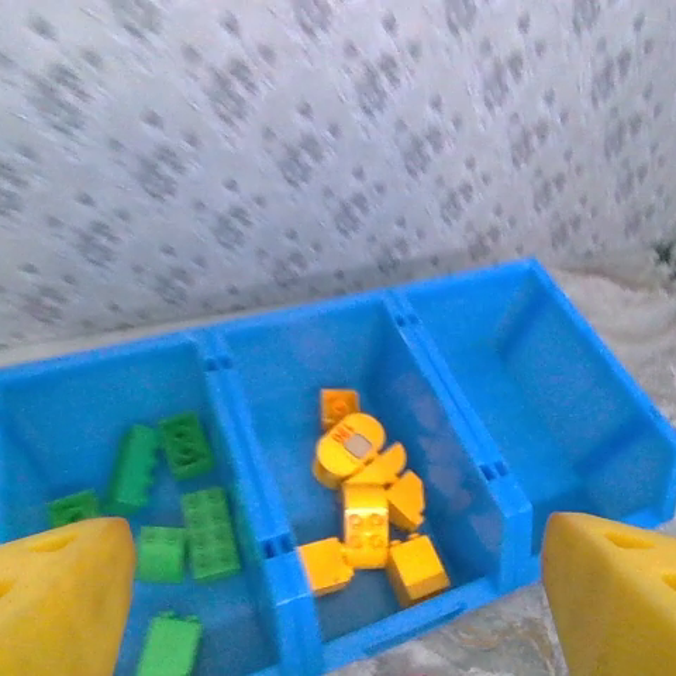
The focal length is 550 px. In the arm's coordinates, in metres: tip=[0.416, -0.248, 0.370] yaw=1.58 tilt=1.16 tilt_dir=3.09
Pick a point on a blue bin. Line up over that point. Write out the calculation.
Blue bin: pixel (603, 423)
Where the gripper would land: below the image
Offset right in the image ≈ 0.264 m
Offset up in the image ≈ 0.215 m
Image right, in the arm's axes = (cos(yaw), sin(yaw)) = (cos(1.58), sin(1.58)) = (-0.009, 1.000)
Image up, in the arm's axes = (-sin(yaw), cos(yaw)) = (-1.000, -0.009)
Move = offset right × image right + offset up × image up = 0.264 × (-0.009, 1.000) + 0.215 × (-1.000, -0.009) = (-0.217, 0.262) m
Goal = tip + move = (0.416, -0.248) + (-0.217, 0.262) = (0.199, 0.014) m
Length of the move = √((-0.217)² + 0.262²) = 0.340 m
Lined up already (within 0.02 m)? 0.340 ≥ 0.02, so no
